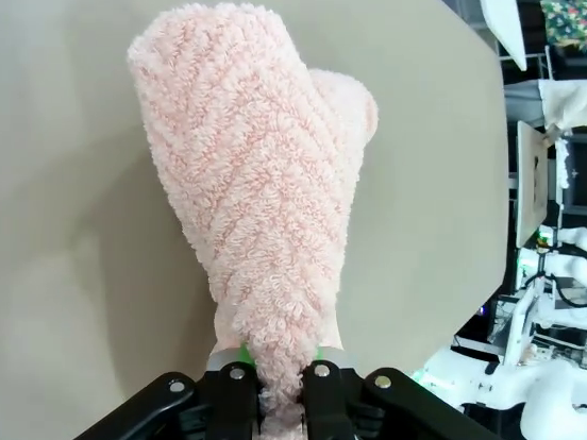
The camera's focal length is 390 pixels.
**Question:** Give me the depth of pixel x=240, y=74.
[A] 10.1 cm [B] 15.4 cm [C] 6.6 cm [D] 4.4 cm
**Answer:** A

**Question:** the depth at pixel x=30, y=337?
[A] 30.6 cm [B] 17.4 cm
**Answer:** B

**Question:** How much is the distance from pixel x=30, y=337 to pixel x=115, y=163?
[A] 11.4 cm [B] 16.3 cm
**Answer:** A

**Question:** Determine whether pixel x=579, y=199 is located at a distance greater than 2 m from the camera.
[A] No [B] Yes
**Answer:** B

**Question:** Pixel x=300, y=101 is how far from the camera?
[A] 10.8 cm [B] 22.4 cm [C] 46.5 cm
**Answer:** A

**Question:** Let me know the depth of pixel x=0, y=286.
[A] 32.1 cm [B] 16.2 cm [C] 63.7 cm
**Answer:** B

